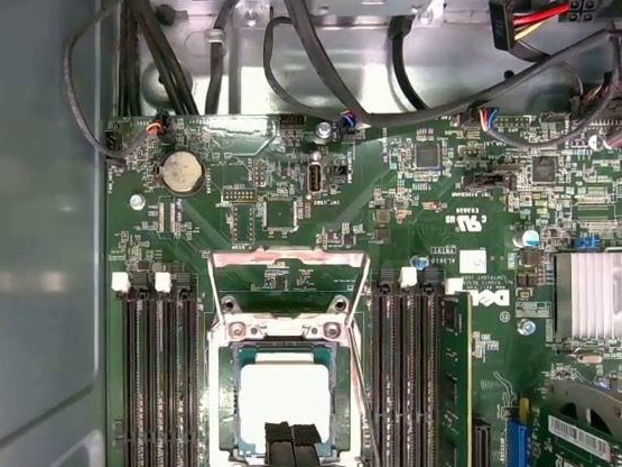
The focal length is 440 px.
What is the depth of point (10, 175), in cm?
14.9
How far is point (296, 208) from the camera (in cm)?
22.3
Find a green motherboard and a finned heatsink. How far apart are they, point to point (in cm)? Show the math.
Green motherboard: pixel (399, 252), depth ≈ 22.2 cm
Finned heatsink: pixel (588, 277), depth ≈ 20.7 cm
Offset in the image plane ≈ 8.6 cm
Depth offset = 22.2 − 20.7 = 1.5 cm
Total distance = √(offset in the image plane² + depth offset²) = √(8.6² + 1.5²) = 8.7 cm
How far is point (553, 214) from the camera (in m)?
0.219
